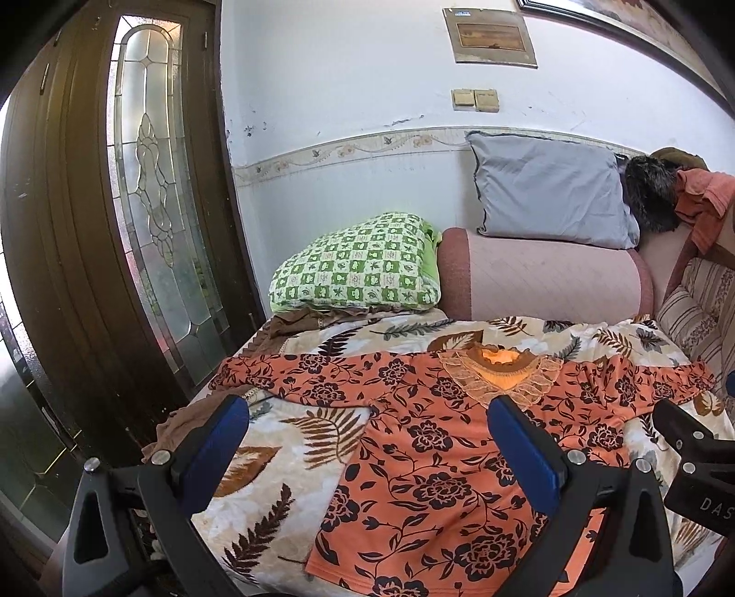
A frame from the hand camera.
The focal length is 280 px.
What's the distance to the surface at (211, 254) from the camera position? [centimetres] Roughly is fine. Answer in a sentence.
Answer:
In this image, the depth of the surface at (211, 254) is roughly 100cm.
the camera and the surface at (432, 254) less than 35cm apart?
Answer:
no
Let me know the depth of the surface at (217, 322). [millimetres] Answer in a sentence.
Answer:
From the viewpoint of this photo, the surface at (217, 322) is 1071mm away.
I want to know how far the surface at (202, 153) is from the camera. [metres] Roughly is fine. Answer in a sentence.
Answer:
Along the camera's viewing axis, the surface at (202, 153) is 0.85m out.
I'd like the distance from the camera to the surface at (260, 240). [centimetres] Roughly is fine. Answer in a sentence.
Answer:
The surface at (260, 240) lies at roughly 124cm from the camera.
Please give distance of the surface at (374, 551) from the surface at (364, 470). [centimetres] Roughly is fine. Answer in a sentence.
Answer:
The actual distance between the surface at (374, 551) and the surface at (364, 470) is close to 13cm.
